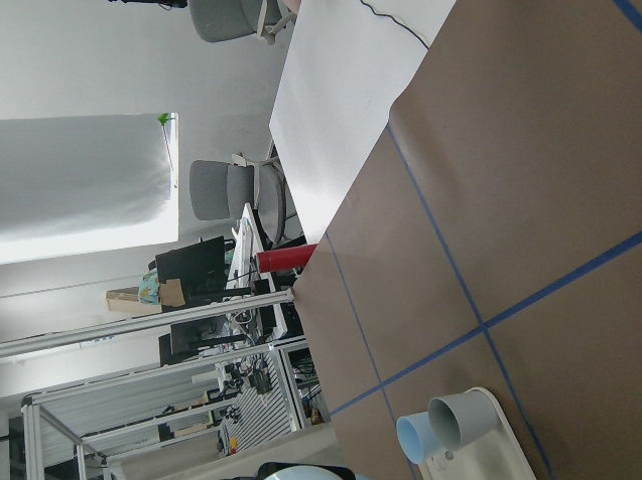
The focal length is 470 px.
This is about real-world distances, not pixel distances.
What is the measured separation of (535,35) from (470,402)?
49.4cm

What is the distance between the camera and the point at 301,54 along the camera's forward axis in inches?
56.09

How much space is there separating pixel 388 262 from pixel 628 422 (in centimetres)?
49.3

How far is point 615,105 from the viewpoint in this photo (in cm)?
46.5

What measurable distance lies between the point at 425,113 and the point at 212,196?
2.629 meters

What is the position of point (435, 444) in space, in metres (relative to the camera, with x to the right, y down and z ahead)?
(0.179, 0.319, 0.727)

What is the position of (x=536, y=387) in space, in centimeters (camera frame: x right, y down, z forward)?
(28.5, 19.6, 61.6)

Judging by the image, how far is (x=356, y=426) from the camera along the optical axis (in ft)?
3.929

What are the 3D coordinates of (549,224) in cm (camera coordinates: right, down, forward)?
(27.5, -1.8, 55.9)

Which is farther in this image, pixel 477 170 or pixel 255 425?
pixel 255 425

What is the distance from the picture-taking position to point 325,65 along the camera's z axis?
129.0 cm

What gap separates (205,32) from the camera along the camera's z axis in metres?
2.196

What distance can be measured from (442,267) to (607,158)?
1.069ft

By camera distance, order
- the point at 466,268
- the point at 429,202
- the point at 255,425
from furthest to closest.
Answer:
the point at 255,425, the point at 429,202, the point at 466,268

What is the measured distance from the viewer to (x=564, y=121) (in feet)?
1.704

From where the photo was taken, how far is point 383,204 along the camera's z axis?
0.909 metres

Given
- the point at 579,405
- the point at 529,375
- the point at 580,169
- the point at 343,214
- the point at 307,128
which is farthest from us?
the point at 307,128

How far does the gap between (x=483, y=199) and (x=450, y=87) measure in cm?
17.6

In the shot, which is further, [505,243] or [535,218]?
[505,243]

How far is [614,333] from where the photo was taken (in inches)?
19.75

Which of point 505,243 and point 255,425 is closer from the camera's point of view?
point 505,243

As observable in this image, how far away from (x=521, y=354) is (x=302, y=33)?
1136 millimetres

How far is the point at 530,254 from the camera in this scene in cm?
59.2
